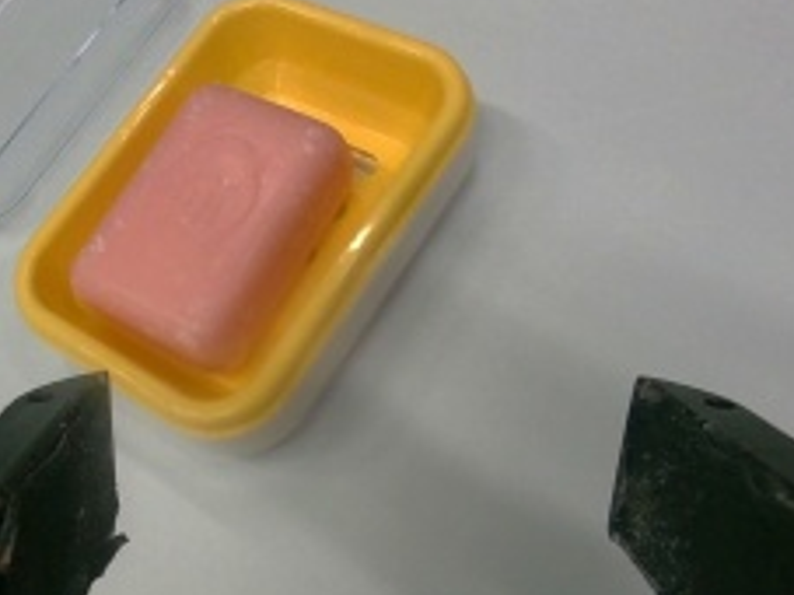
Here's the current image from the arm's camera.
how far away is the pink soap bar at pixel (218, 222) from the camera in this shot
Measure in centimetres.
20.5 cm
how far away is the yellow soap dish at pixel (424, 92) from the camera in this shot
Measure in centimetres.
22.0 cm
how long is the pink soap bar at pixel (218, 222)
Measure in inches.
3.2 in
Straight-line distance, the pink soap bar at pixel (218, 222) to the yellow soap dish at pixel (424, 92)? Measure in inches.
2.9 in
